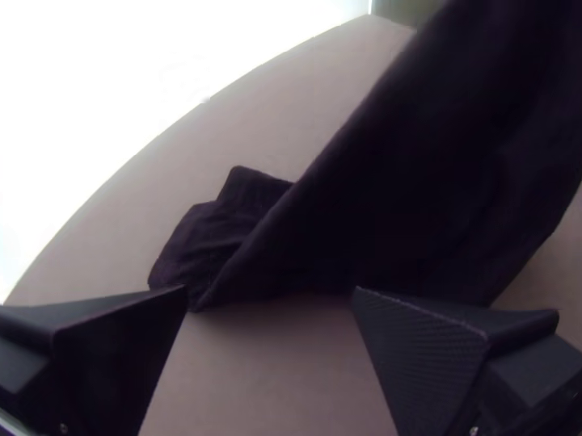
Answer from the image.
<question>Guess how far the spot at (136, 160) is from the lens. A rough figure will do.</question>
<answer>32 centimetres</answer>
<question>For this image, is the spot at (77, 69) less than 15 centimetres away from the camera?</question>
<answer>Nope</answer>
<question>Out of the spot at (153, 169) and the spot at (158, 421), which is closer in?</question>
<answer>The spot at (158, 421)</answer>
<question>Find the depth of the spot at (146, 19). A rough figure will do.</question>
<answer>30 centimetres</answer>
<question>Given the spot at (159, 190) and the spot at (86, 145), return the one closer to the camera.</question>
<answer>The spot at (159, 190)</answer>
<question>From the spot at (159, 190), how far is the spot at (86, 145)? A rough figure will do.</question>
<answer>20 centimetres</answer>
